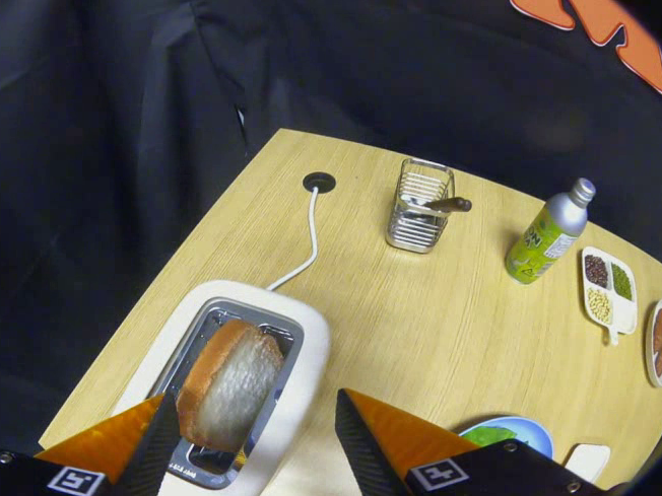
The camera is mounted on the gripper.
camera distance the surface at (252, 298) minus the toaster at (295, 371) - 0.036 m
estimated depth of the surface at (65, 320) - 0.591 m
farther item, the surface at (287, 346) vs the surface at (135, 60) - the surface at (135, 60)
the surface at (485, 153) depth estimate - 0.660 m
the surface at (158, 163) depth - 0.765 m
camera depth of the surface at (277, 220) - 0.517 m
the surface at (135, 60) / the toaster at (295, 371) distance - 0.826 m
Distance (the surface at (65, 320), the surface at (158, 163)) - 0.525 m
